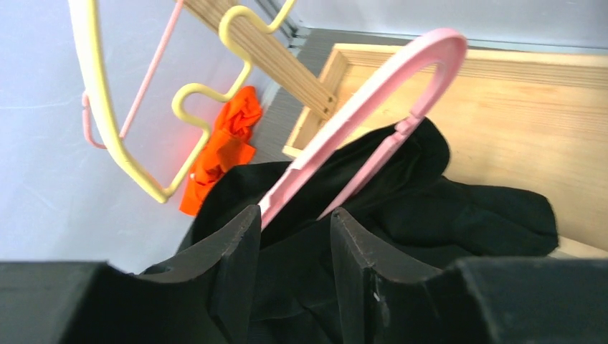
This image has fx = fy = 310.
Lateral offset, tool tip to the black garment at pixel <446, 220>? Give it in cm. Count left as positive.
-18.9
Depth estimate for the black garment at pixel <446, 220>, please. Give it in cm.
39.1
